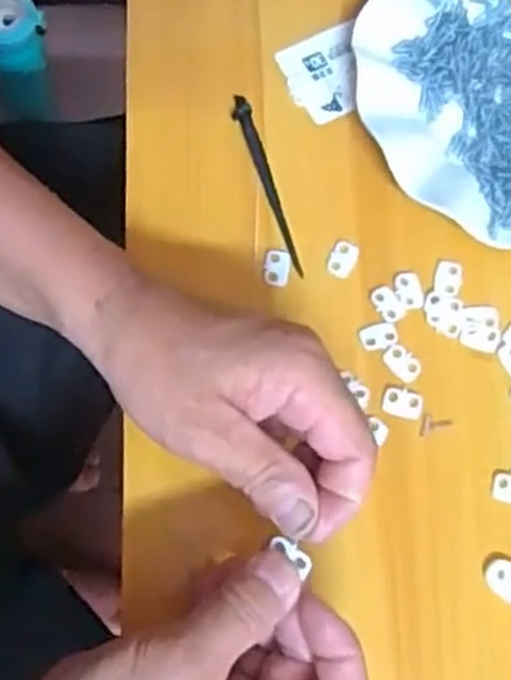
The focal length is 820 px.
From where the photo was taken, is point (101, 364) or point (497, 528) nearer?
point (101, 364)

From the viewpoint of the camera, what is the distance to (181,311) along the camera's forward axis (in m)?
0.33

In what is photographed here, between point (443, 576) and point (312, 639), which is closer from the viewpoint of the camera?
point (312, 639)

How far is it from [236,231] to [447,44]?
0.517ft

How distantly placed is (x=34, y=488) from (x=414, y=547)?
217 millimetres

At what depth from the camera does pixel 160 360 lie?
12.44 inches

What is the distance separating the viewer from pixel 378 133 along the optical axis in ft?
1.39

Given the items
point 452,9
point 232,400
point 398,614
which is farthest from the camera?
point 452,9

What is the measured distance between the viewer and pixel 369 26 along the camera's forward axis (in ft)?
1.43

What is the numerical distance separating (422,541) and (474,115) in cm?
22.4

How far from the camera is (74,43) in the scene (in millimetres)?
933

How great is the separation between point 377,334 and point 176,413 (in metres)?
0.14

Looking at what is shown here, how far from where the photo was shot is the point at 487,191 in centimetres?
43.0

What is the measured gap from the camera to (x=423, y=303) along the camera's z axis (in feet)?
1.39

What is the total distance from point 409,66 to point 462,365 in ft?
0.54

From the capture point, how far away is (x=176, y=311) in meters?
0.33

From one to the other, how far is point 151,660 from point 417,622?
0.475ft

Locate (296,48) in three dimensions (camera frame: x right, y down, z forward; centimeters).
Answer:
(2.2, -16.3, 45.0)

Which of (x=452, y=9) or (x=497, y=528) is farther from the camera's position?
(x=452, y=9)

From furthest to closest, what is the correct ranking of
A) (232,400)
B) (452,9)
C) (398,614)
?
(452,9)
(398,614)
(232,400)

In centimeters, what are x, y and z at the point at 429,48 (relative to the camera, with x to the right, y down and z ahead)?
(9.4, -16.0, 44.8)

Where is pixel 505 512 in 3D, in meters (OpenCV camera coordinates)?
(0.117, 0.081, 0.408)

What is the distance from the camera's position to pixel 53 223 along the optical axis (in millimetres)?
338
